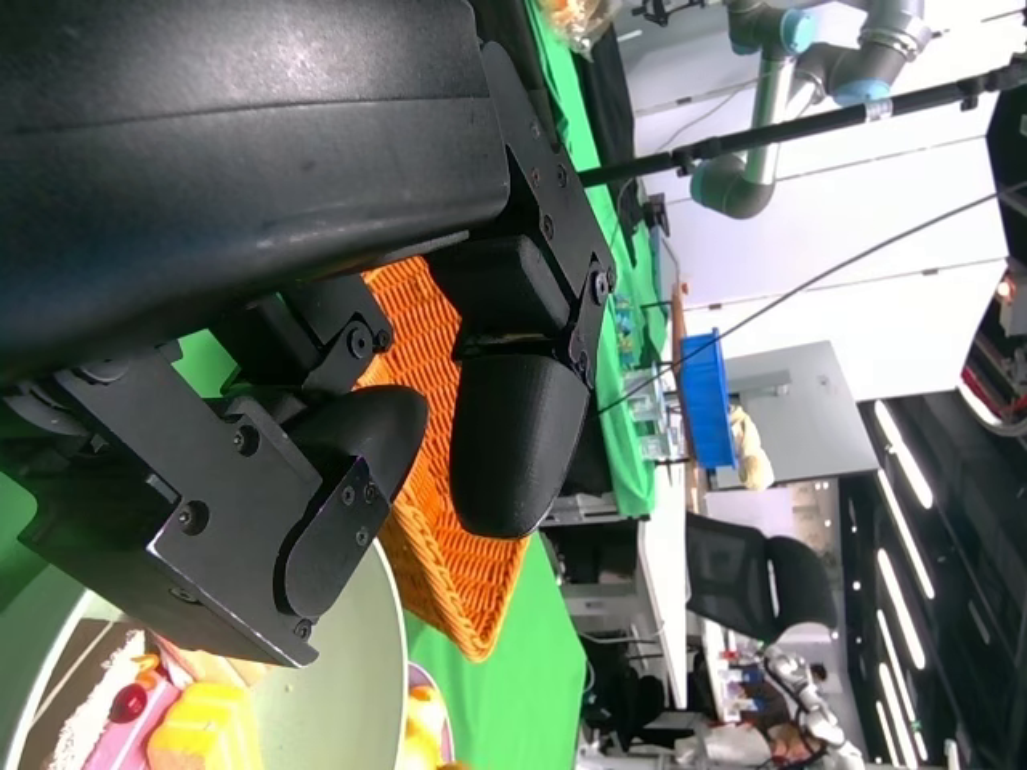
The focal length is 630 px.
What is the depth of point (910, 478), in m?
4.993
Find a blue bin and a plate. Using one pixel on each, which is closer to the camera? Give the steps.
Blue bin: pixel (703, 377), depth: about 119.0 cm
Plate: pixel (329, 714), depth: about 33.6 cm
Comparison: 33.6 < 119.0
Closer to the camera: plate
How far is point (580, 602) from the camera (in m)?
1.560
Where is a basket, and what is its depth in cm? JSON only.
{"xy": [422, 538], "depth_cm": 39.4}
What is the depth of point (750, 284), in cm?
218.9
